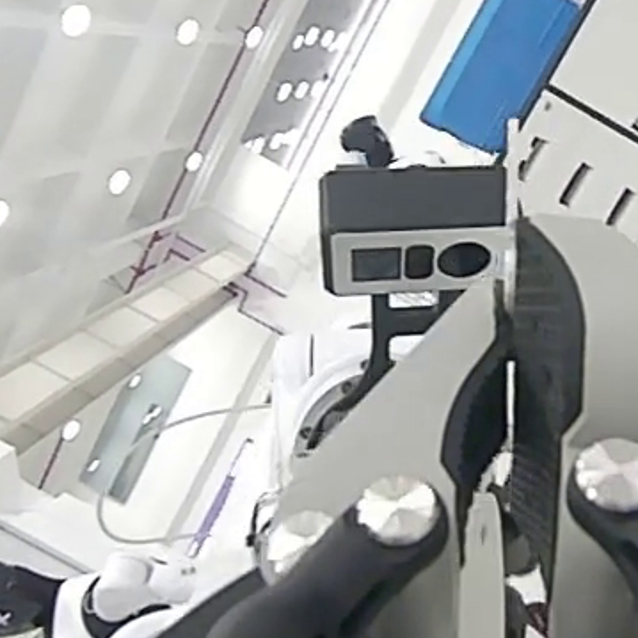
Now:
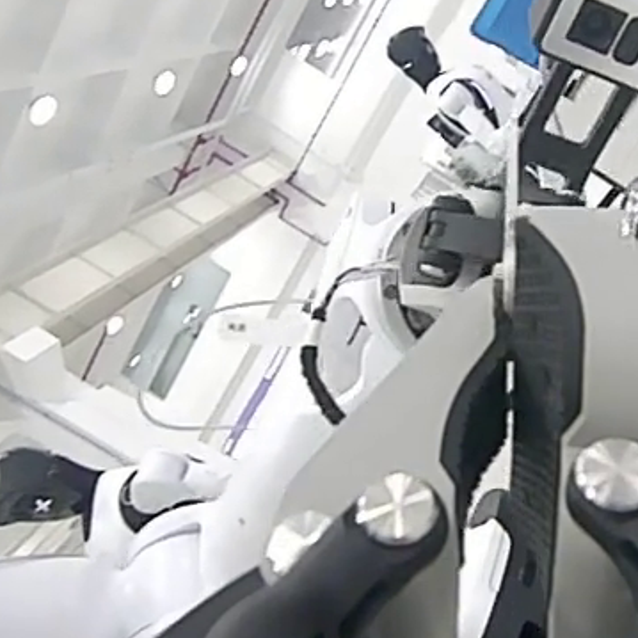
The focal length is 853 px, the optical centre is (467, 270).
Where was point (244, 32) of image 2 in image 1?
[198, 129]
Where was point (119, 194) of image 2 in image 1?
[76, 293]
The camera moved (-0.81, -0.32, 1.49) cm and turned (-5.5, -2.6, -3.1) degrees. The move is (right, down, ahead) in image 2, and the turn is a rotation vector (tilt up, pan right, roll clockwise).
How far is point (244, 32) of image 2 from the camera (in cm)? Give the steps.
Match in image 1: (198, 129)
Lens distortion: small
Corrected for the turn = (198, 129) rotated by (5.5, 2.6, 3.1) degrees = (245, 32)
Shift in x = 245 - 244 = 1 px, too small to triangulate
Estimated depth ≈ 642.6 cm
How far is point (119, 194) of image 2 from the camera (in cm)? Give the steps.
Match in image 1: (76, 293)
Lens distortion: too large to triangulate
Estimated depth ≈ 621.5 cm
